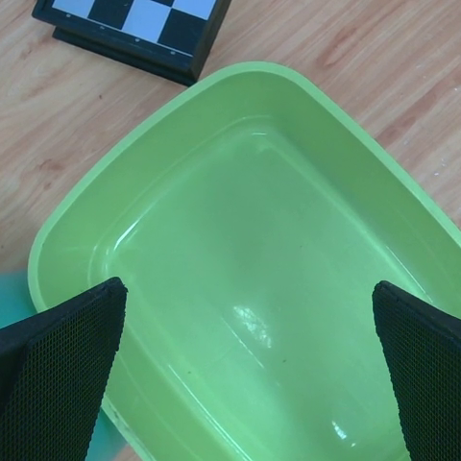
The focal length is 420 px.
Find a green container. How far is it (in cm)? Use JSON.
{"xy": [249, 210], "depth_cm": 39.0}
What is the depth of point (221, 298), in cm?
38.6
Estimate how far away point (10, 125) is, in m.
0.414
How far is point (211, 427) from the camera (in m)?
0.378
